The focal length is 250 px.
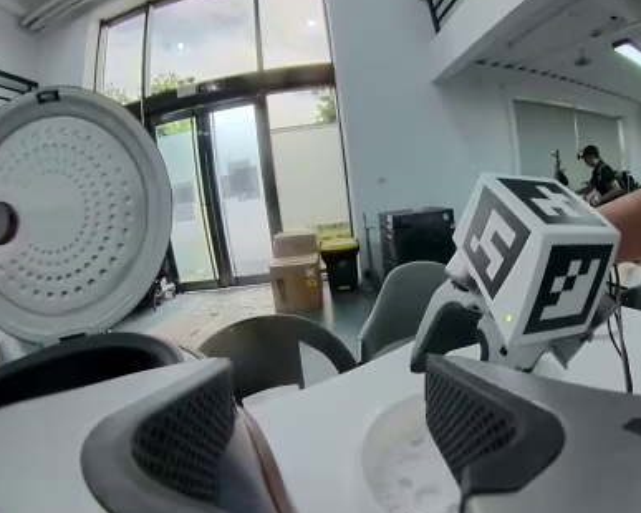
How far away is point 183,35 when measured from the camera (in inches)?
110.67

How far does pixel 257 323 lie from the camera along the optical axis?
0.90 meters

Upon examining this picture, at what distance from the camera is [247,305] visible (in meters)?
2.88

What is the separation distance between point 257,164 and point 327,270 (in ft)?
5.67

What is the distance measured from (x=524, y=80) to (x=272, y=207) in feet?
14.32

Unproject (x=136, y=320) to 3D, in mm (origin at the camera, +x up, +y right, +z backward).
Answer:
(-821, -2296, -2774)

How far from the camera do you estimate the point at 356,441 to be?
0.34 m

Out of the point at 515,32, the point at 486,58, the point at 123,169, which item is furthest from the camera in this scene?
the point at 486,58

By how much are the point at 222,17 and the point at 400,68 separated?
2786 millimetres

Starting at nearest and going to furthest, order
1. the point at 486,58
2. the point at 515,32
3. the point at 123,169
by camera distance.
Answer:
the point at 123,169 → the point at 515,32 → the point at 486,58

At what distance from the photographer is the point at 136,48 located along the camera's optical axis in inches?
110.85

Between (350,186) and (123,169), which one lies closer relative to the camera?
(123,169)

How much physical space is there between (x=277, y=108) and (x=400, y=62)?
5.853 ft

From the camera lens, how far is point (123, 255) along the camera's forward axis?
0.24 m

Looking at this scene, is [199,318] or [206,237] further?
[206,237]

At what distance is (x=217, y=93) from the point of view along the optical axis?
2.99 metres

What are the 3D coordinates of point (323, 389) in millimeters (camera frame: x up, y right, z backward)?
(-260, 5, -465)

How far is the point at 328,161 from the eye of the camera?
10.745 ft

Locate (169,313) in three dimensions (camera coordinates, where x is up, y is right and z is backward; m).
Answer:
(-0.728, -1.876, -2.901)

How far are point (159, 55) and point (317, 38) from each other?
8.056 ft

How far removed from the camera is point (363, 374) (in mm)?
491

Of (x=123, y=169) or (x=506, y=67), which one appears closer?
(x=123, y=169)

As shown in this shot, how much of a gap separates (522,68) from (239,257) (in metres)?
5.17
